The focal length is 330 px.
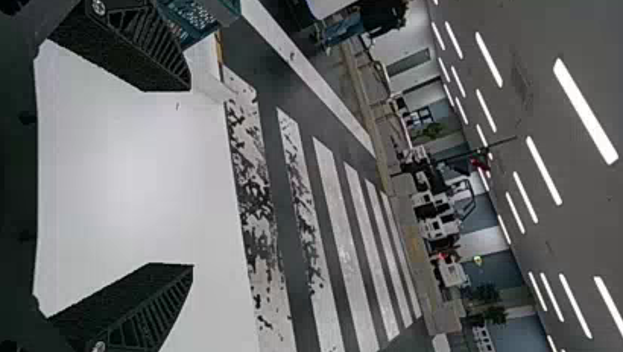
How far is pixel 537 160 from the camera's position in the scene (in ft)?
18.358

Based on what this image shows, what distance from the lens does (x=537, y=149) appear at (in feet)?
18.041

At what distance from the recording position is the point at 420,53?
1350.8 centimetres

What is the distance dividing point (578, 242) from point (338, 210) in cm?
422.6

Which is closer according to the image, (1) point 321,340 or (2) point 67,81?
(2) point 67,81

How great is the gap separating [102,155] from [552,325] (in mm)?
12710

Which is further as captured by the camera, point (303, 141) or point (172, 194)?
point (303, 141)

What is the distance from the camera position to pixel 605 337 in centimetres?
549.6

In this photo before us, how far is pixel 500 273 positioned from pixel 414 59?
917.5 cm

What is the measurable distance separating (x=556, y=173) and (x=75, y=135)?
6.049 m

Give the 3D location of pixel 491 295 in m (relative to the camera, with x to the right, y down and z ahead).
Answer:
(6.839, 4.547, 12.420)

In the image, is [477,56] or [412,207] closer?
[477,56]

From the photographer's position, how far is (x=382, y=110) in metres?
7.508

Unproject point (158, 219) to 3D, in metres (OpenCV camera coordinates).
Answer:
(-0.224, 0.064, 0.483)

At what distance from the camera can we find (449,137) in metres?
14.608

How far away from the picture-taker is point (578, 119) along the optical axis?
3.702 meters

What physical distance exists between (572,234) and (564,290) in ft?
8.624

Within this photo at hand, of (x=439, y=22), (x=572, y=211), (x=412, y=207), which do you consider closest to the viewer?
(x=572, y=211)

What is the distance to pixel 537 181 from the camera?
6147 mm

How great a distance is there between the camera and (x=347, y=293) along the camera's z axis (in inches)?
118.85

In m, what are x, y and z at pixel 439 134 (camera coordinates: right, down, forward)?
(5.639, -1.838, 14.464)

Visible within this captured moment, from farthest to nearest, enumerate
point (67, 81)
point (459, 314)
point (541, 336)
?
1. point (541, 336)
2. point (459, 314)
3. point (67, 81)

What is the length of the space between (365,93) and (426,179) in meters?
3.092
